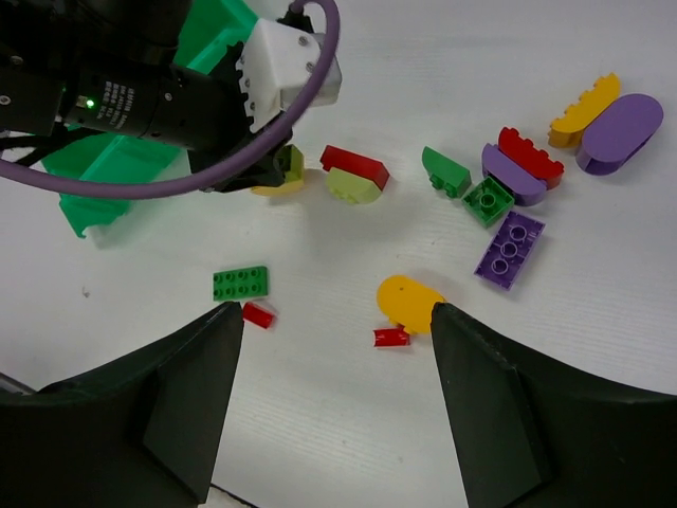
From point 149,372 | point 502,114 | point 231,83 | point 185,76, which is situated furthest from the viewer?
point 502,114

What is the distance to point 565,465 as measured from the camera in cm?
6.2

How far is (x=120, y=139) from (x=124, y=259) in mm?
159

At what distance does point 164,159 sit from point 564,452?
0.537 metres

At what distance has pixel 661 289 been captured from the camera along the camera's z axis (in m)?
0.320

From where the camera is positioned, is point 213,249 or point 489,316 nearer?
point 489,316

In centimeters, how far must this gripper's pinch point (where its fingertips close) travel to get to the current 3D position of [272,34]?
19.2

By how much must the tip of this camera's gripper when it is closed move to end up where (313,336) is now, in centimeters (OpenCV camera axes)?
(-2.1, 6.3, 26.8)

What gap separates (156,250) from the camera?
0.514m

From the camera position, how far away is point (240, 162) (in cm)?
24.6

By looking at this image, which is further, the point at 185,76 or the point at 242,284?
the point at 242,284

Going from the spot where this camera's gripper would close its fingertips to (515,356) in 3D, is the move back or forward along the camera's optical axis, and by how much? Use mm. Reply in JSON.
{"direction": "back", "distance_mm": 57}

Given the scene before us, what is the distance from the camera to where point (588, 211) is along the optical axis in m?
0.349

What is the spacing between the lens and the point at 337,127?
45.4 centimetres

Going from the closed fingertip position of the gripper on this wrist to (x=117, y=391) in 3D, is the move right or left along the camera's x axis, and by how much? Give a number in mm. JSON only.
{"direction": "left", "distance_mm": 37}

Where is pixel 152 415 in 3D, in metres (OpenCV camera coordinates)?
(-0.035, 0.032, 0.080)

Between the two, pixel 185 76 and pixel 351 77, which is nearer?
pixel 185 76

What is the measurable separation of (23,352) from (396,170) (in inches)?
21.79

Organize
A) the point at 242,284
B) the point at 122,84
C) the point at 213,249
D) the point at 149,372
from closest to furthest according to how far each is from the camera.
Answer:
1. the point at 149,372
2. the point at 122,84
3. the point at 242,284
4. the point at 213,249

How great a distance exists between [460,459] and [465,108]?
0.364 metres

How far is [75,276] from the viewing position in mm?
556

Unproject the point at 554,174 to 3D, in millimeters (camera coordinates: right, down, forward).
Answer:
(179, -63, 337)

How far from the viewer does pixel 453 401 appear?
12.1 centimetres

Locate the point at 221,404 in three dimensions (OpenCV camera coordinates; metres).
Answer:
(-0.034, 0.046, 0.126)

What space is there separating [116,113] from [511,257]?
1.004 feet

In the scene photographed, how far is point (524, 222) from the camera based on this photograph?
34.9 cm

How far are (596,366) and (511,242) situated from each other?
0.382ft
